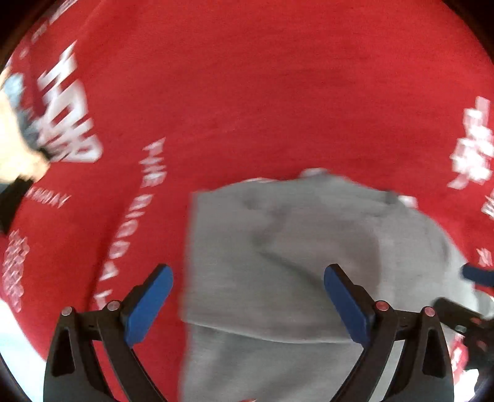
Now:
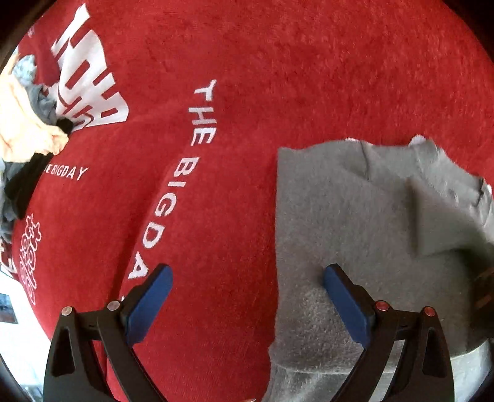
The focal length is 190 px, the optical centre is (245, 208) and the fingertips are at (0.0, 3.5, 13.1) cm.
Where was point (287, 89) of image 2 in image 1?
[214, 145]
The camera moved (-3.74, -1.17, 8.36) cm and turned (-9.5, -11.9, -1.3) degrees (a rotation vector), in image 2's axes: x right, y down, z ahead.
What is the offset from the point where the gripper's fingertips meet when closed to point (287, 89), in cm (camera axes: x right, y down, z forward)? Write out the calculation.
In image 1: (214, 145)
Lens distortion: too large to triangulate
Estimated depth: about 16.9 cm
Right of the camera: about 4.4 cm
Down from the camera: about -12.6 cm
Offset = (right, down, depth) - fingertips = (4.4, -12.6, 16.9) - (0.0, 3.5, 13.1) = (4.4, -16.1, 3.8) cm
Between the fingers? no
